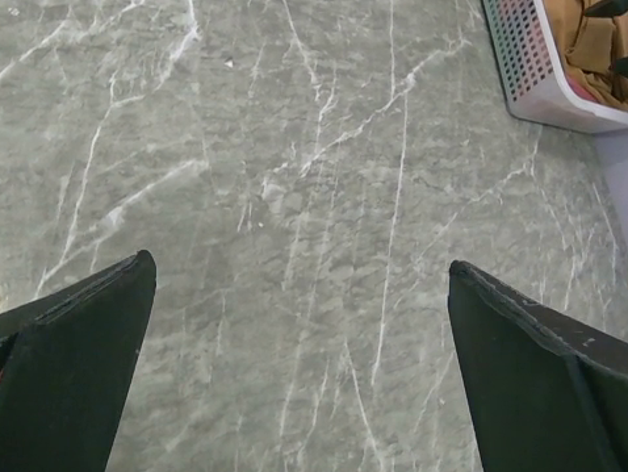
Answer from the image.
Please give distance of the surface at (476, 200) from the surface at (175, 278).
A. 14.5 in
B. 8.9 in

A.

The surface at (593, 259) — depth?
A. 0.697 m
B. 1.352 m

A.

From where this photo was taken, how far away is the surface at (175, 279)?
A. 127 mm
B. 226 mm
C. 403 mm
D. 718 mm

C.

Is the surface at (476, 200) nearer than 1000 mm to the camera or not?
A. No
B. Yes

B.

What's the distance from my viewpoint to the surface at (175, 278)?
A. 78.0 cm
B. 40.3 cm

B.

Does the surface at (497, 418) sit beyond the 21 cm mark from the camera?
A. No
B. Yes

A.

